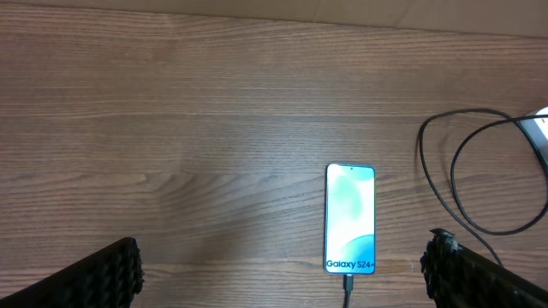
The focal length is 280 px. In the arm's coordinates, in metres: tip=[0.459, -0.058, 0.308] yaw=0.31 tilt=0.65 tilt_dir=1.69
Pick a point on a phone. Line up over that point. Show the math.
Phone: pixel (348, 259)
Spot straight below the gripper: (242, 216)
Gap right in the picture ~ 0.154 m
Gap up in the picture ~ -0.061 m
Picture right, in the arm's axes = (cos(yaw), sin(yaw)) = (cos(0.31), sin(0.31)) = (0.952, 0.305)
Picture up, in the arm's axes = (-sin(yaw), cos(yaw)) = (-0.305, 0.952)
Move = gap right * picture right + gap up * picture up = 0.154 * (0.952, 0.305) + (-0.061) * (-0.305, 0.952) = (0.165, -0.011) m
Target = tip + move = (0.459, -0.058) + (0.165, -0.011) = (0.624, -0.069) m
Length of the move = sqrt(0.165**2 + (-0.011)**2) = 0.165 m
Lined up before the move (within 0.02 m)? 0.165 >= 0.02, so no
